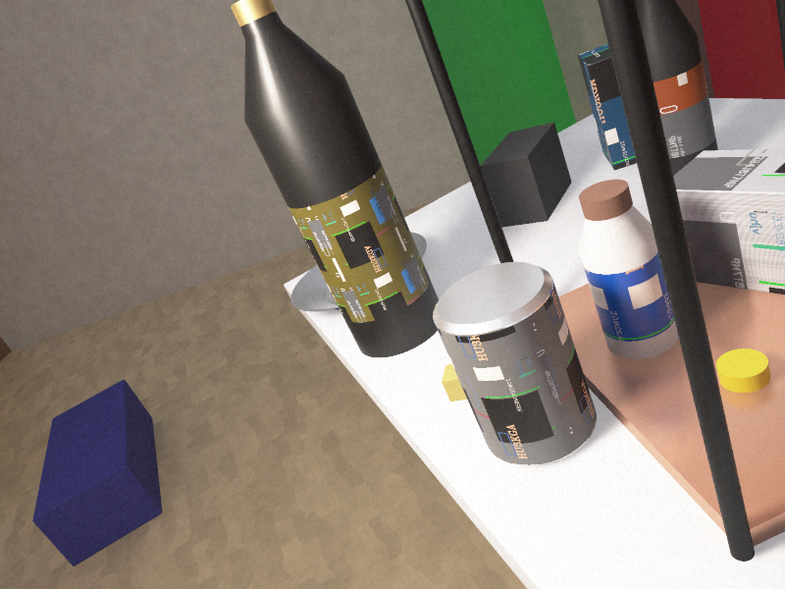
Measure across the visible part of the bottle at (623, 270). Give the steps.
Actual span: about 12.0 cm
Edges: (601, 181), (645, 357)
Span in the image = sqrt((645 - 601)^2 + (357 - 181)^2) = 181 px
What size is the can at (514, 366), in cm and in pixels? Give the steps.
Actual span: about 12.6 cm
Edges: (482, 268), (547, 463)
Span in the image = sqrt((547 - 482)^2 + (463 - 268)^2) = 206 px
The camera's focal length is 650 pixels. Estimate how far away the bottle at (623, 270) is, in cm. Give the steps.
Depth = focal length * actual span / span in the image = 650 * 12.0 / 181 = 43.1 cm
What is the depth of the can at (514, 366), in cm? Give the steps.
Depth = focal length * actual span / span in the image = 650 * 12.6 / 206 = 39.8 cm
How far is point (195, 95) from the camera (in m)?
3.261
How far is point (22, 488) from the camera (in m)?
2.473
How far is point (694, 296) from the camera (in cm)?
24.2
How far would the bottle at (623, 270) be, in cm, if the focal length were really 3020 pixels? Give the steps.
Depth = focal length * actual span / span in the image = 3020 * 12.0 / 181 = 200.2 cm
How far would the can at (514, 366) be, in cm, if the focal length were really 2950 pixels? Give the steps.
Depth = focal length * actual span / span in the image = 2950 * 12.6 / 206 = 180.4 cm
